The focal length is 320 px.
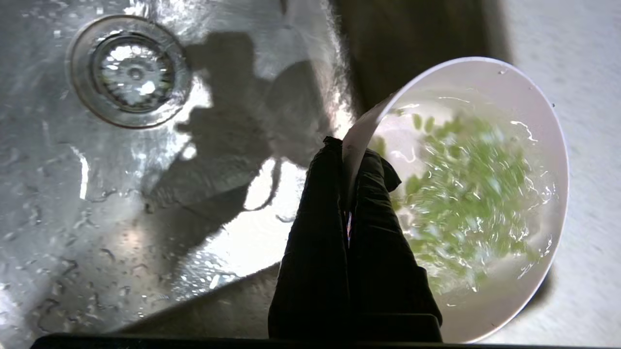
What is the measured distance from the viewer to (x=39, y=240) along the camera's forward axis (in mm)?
331

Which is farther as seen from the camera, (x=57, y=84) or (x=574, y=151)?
(x=57, y=84)

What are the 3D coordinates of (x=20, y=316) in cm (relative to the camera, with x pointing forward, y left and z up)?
(33.8, 31.4, -14.9)

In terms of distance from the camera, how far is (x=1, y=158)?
31.0 cm

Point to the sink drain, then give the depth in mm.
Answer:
(131, 72), 334 mm

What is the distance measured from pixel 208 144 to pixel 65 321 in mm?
255

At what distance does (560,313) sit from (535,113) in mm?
173

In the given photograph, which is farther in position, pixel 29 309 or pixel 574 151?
pixel 29 309

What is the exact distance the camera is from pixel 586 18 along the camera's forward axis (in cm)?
20.7

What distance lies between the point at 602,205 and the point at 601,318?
3.61 inches

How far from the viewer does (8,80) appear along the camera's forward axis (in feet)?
0.99

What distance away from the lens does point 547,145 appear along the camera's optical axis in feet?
0.52

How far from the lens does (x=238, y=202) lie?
381 millimetres

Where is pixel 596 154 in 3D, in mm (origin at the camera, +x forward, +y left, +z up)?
(221, -202, 18)

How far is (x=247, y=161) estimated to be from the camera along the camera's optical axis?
376mm

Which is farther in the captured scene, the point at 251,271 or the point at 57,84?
the point at 251,271

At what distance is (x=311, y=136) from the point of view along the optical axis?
15.45 inches

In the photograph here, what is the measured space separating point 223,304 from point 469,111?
1.172ft
